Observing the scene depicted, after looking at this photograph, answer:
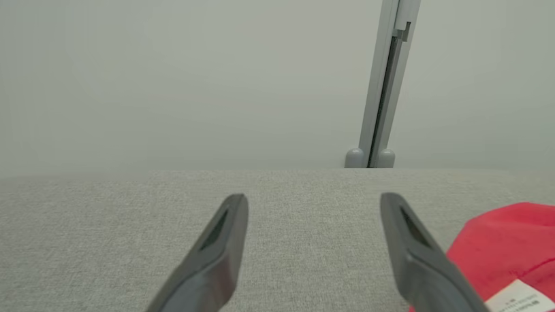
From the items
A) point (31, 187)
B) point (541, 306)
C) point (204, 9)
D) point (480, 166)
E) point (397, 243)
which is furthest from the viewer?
point (480, 166)

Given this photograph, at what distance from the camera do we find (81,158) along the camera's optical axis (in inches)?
28.48

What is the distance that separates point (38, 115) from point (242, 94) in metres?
0.382

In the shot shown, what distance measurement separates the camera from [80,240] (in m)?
0.277

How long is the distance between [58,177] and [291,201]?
0.837ft

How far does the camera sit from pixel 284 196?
1.112 ft

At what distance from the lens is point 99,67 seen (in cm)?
64.3

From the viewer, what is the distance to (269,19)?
60.9 cm

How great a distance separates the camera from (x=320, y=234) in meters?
0.278

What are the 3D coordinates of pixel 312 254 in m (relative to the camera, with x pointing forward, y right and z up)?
(0.254, 0.028, -0.077)

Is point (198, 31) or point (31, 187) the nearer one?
point (31, 187)

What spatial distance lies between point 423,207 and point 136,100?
564 mm

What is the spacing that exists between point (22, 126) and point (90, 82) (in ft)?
0.551

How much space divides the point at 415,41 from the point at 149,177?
0.533 m

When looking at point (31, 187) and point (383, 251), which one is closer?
point (383, 251)

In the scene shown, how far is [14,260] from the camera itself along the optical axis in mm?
259

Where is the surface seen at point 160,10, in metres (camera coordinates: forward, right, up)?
(0.601, -0.194, 0.245)

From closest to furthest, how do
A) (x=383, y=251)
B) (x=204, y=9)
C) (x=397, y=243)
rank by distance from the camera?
(x=397, y=243), (x=383, y=251), (x=204, y=9)

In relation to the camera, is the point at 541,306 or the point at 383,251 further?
the point at 383,251

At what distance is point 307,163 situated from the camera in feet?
2.440

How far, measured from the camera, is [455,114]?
694 millimetres

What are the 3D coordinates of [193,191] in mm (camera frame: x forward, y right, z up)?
(348, -84, -36)

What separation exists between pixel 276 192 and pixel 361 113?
0.412 metres
